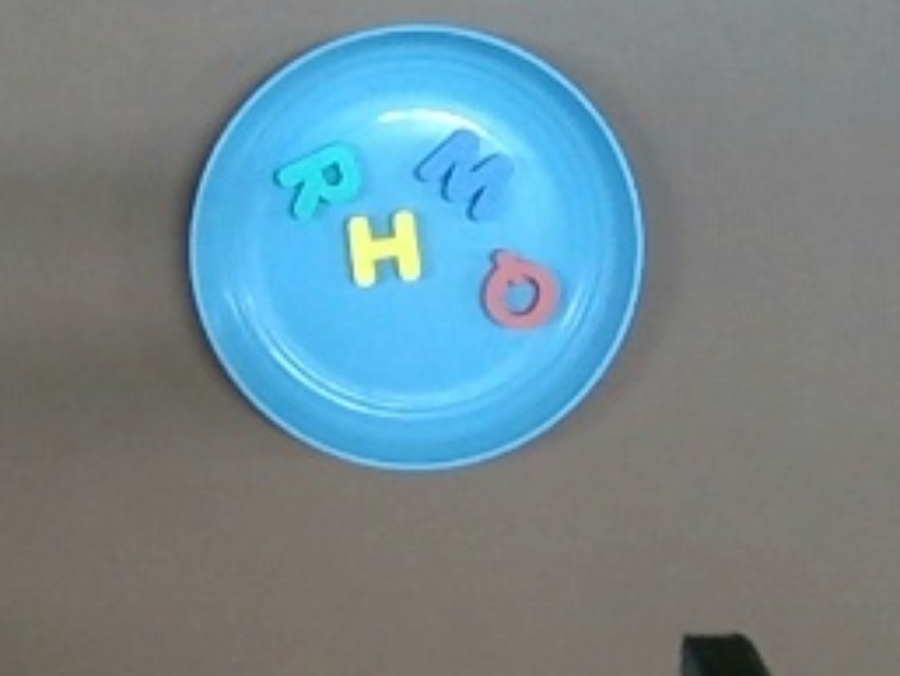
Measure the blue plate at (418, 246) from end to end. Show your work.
Actual size ≈ 19.9 cm
Opposite edges: (190, 246), (642, 246)
Apparent size = 642 − 190 = 452 px
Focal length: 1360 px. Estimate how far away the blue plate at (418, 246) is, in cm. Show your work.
Distance from the camera = focal length × actual size ÷ apparent size = 1360 × 19.9 ÷ 452 = 59.9 cm
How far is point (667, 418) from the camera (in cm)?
63.0
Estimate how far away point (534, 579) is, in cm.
63.8
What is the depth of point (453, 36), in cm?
58.5
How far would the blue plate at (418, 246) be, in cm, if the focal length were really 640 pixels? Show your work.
Distance from the camera = focal length × actual size ÷ apparent size = 640 × 19.9 ÷ 452 = 28.2 cm
